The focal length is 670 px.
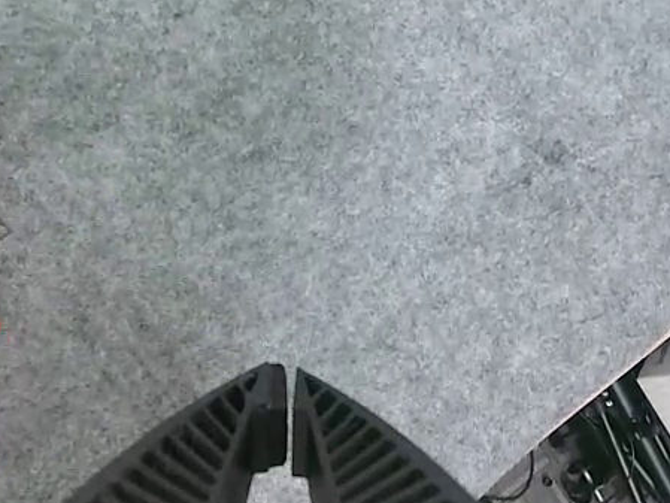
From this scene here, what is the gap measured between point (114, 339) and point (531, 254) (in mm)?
178

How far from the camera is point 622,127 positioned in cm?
31.0

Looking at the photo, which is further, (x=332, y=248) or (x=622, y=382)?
(x=622, y=382)

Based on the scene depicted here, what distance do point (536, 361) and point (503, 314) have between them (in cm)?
2.6

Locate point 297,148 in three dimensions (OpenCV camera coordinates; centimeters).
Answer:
(-1.5, -4.2, 27.3)

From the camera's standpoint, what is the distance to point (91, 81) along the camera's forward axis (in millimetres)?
255

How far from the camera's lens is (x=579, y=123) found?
30.5 cm

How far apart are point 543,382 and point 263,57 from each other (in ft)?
0.597

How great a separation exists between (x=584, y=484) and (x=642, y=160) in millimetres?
889

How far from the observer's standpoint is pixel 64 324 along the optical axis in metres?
0.248

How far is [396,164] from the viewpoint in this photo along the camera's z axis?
283mm

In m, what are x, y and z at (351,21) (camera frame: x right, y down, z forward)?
(0.007, -0.095, 0.281)

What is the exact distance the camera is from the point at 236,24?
0.270 meters

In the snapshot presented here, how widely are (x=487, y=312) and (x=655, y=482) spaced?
898 mm

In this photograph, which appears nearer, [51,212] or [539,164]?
[51,212]

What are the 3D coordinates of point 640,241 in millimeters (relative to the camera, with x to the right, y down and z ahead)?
(140, -5, 310)

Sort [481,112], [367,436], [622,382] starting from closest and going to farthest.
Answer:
[367,436]
[481,112]
[622,382]

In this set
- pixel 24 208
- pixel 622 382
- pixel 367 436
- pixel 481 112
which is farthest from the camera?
pixel 622 382

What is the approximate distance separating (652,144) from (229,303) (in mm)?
207

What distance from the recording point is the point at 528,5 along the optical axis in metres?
0.302

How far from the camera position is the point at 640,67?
0.314 meters

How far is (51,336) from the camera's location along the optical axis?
24.6 centimetres
